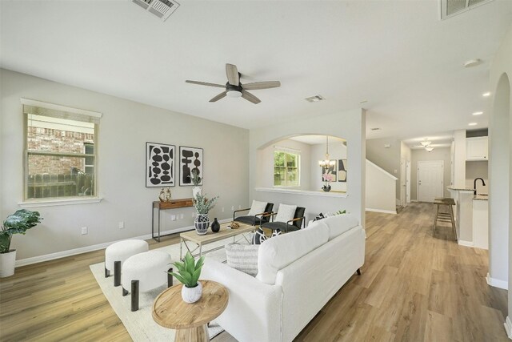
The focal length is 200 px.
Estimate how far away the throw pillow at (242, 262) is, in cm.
179.4
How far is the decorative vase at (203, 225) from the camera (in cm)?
325.0
